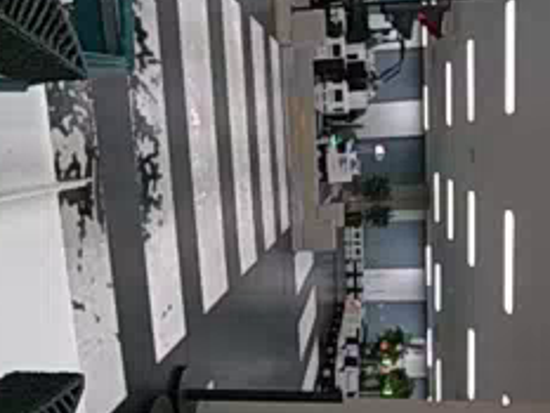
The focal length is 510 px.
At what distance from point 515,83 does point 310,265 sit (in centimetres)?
401.7

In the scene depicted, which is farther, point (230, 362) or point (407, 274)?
point (407, 274)

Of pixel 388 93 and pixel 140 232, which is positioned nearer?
pixel 140 232

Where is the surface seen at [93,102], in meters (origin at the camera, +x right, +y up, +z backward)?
(-0.720, 0.411, -2.045)

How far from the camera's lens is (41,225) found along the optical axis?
0.528 m

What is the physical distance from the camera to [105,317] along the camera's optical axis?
2.058 metres

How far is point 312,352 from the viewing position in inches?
329.39

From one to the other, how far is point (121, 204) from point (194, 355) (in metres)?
1.218

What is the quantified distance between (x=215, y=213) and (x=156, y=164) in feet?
3.250

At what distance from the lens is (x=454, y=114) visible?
966.5 centimetres

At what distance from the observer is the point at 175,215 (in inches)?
112.19

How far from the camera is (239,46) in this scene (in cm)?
436.7

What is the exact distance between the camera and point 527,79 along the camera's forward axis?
5322 millimetres

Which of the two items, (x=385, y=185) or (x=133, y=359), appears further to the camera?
(x=385, y=185)

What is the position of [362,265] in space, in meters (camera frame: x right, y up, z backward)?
(2.442, -1.663, -14.265)

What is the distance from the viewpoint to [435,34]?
6064mm

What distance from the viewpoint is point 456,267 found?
9.723m

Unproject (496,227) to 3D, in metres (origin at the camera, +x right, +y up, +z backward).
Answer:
(2.948, -0.287, -6.769)

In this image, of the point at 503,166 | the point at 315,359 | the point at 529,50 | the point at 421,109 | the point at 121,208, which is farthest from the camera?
the point at 421,109

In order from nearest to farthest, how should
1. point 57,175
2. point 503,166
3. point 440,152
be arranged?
point 57,175
point 503,166
point 440,152

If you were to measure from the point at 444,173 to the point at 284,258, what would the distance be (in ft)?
21.042

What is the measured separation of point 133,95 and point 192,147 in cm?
78.2

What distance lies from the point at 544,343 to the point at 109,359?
441.3 centimetres
